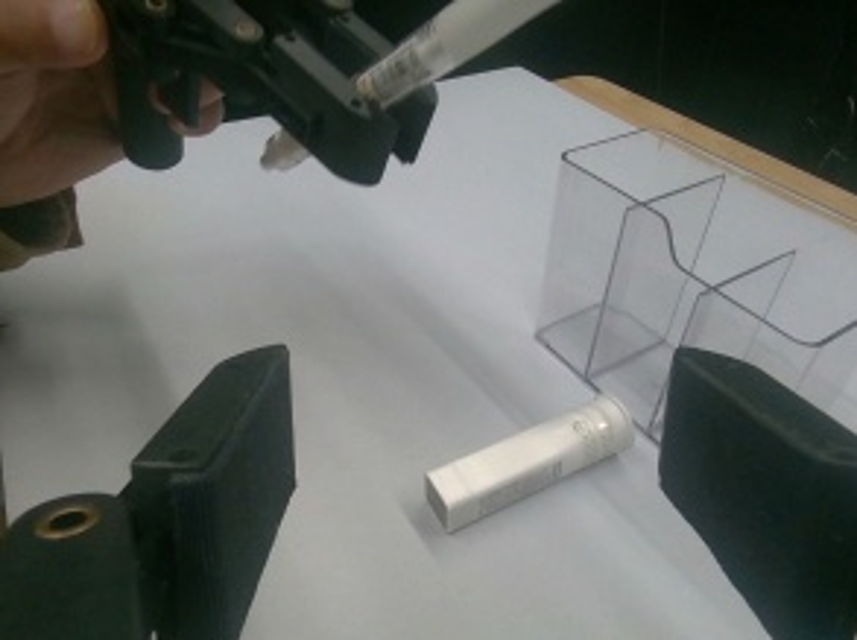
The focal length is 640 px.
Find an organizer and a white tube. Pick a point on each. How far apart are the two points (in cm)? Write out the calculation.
Organizer: pixel (665, 241), depth: about 23.8 cm
White tube: pixel (501, 474), depth: about 24.5 cm
Offset across the image: about 10.8 cm
Depth offset = 24.5 - 23.8 = 0.7 cm
Straight-line distance = sqrt(offset across the image^2 + depth offset^2) = sqrt(10.8^2 + 0.7^2) = 10.8 cm
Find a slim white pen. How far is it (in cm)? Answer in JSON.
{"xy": [428, 56], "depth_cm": 15.1}
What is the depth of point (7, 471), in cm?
26.8
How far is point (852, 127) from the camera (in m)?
1.69
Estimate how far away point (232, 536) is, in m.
0.07
